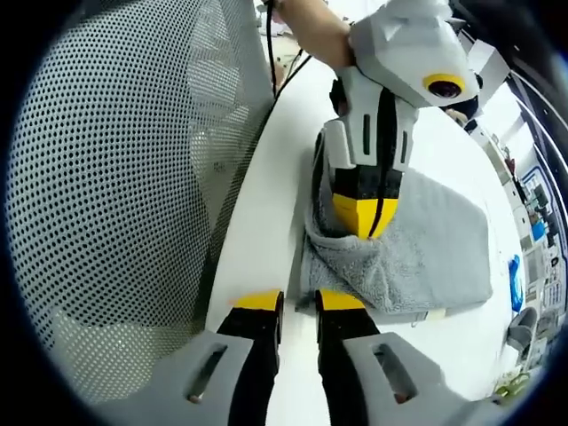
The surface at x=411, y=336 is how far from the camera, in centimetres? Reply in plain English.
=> The camera's distance to the surface at x=411, y=336 comes out to 12.1 centimeters.
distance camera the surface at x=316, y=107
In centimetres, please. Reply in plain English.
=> Measured from the camera, the surface at x=316, y=107 is 24.8 centimeters away.
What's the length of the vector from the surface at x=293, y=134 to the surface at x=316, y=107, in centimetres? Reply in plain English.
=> The distance of the surface at x=293, y=134 from the surface at x=316, y=107 is about 8.2 centimeters.
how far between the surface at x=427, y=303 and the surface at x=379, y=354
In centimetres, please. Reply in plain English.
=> distance from the surface at x=427, y=303 to the surface at x=379, y=354 is roughly 13.5 centimeters
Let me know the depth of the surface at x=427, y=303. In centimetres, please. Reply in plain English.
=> From the lens, the surface at x=427, y=303 is about 13.1 centimeters away.
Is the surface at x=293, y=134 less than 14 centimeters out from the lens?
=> No.
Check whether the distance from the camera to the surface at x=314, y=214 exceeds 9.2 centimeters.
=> Yes.
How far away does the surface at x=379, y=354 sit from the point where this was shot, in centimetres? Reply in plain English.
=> In camera coordinates, the surface at x=379, y=354 has a depth of 4.7 centimeters.
